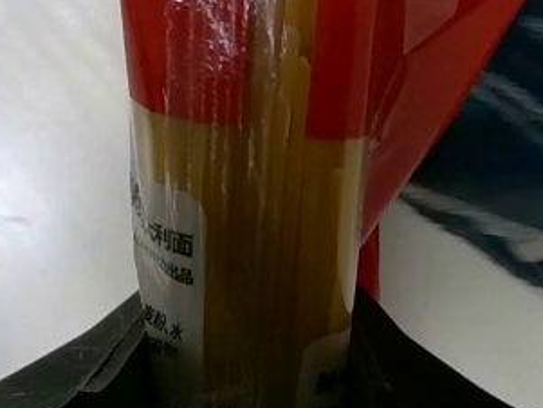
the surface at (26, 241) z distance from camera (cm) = 20.0
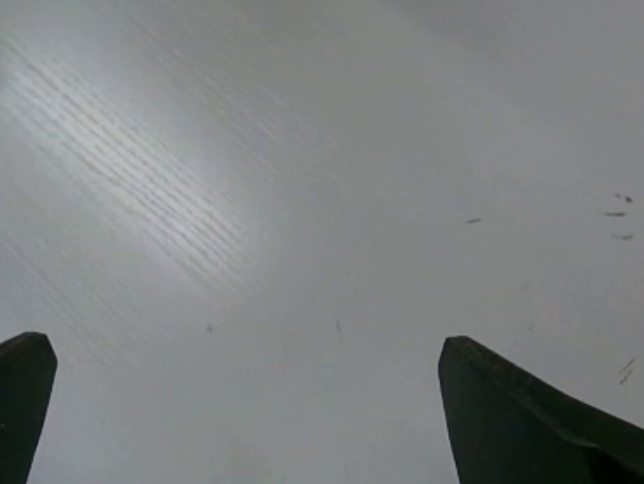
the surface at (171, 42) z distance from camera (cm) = 40.3
